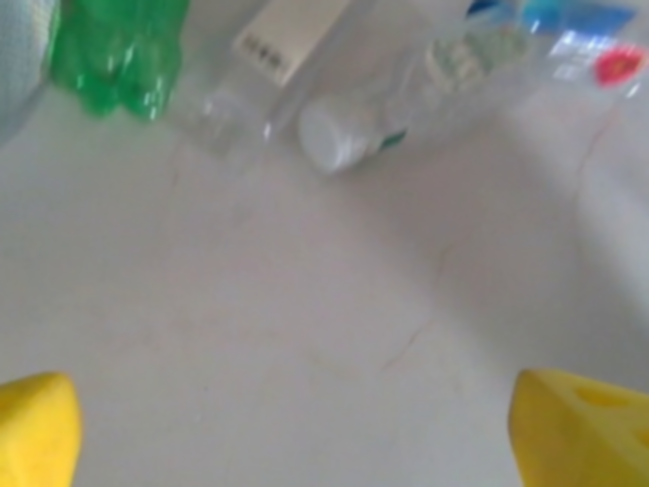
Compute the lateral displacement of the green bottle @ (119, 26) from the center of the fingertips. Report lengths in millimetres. Left 81 millimeters.
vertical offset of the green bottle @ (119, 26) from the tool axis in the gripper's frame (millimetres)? Up 23 millimeters.
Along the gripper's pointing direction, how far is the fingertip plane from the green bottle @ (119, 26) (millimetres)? Roughly 206 millimeters.
